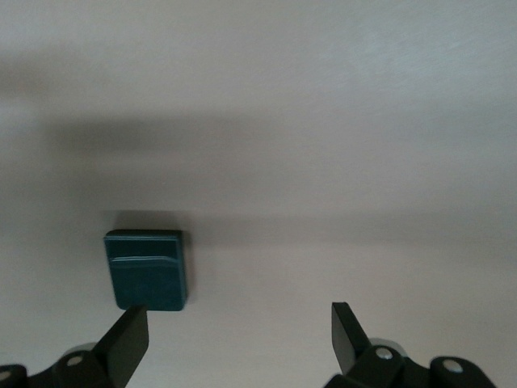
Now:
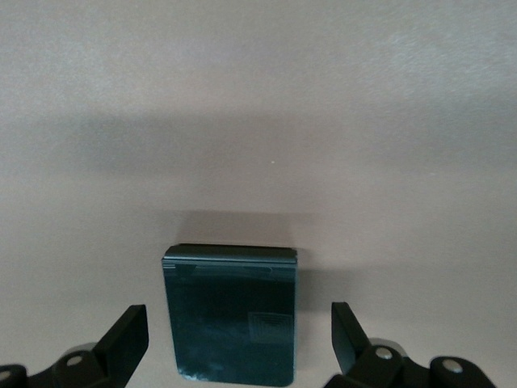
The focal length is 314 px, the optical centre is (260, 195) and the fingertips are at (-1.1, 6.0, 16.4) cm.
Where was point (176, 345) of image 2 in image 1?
[115, 288]
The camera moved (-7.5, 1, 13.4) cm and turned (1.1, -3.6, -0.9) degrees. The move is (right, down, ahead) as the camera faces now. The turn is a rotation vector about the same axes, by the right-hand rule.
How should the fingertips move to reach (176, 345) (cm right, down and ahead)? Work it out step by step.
In image 1: (115, 288)
Lens distortion: small
Corrected for the turn = (115, 288) rotated by (-1.1, 3.6, 0.9) degrees = (136, 290)
Parallax in y = 290 - 345 = -55 px
Pixels from centre = 290 - 195 = 95 px
Depth = (focal length · move down - pixels from centre · move ahead) / parallax = (314 · 1 - 95 · 13.4) / (-55) = (314 - 1273) / (-55) = -959 / (-55) = 17.4 cm
Right of the camera = (x - centre x) · depth / focal length = (176 - 260) · 17.4 / 314 = -4.7 cm
Down from the camera = (y - centre y) · depth / focal length = (345 - 195) · 17.4 / 314 = 8.3 cm
From the fingertips = (right, down, depth) - fingertips = (-4.7, 8.3, 17.4) - (-1.1, 6.0, 16.4) = (-3.6, 2.3, 1.0) cm
Between the fingers? no
